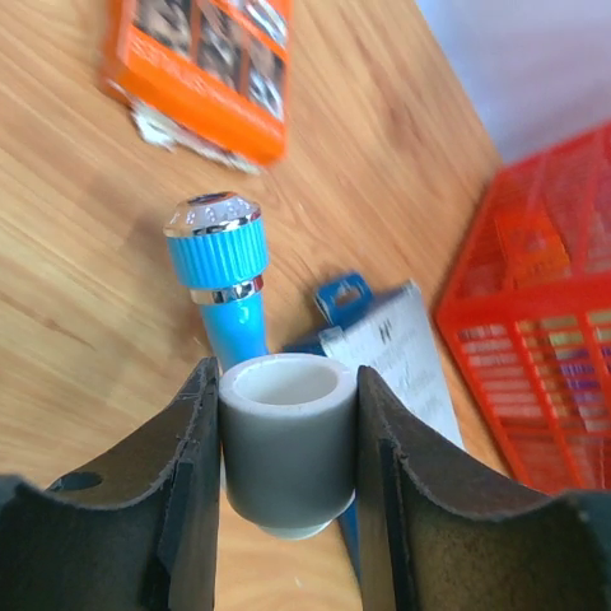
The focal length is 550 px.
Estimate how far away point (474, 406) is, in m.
0.48
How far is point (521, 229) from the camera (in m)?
0.46
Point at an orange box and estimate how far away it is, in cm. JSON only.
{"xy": [196, 51], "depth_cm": 25.1}
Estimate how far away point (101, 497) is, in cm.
6.6
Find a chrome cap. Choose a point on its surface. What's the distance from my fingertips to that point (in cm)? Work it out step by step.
Where the fingertips would meet: pixel (293, 375), depth ≈ 14.9 cm
Chrome cap: pixel (215, 213), depth ≈ 19.9 cm
Forward = object depth − fingertip depth = 19.9 − 14.9 = 5.0 cm
Right of the fingertips ≈ -2.9 cm
Down from the fingertips ≈ -5.3 cm
Total distance = √(forward² + right² + down²) = √(5.0² + (-2.9)² + (-5.3)²) = 7.8 cm
